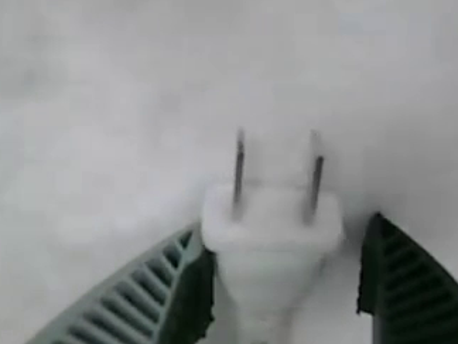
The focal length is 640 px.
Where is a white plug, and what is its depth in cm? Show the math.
Position in the image: (270, 235)
Endpoints: (217, 262), (341, 224)
Apparent size = √((341 - 217)² + (262 - 224)²) = 130 px
True size ≈ 2.3 cm
Distance from the camera = focal length · true size / apparent size = 640 · 2.3 / 130 = 11.3 cm
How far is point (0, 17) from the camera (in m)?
0.10
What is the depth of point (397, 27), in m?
0.10
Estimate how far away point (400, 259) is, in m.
0.11
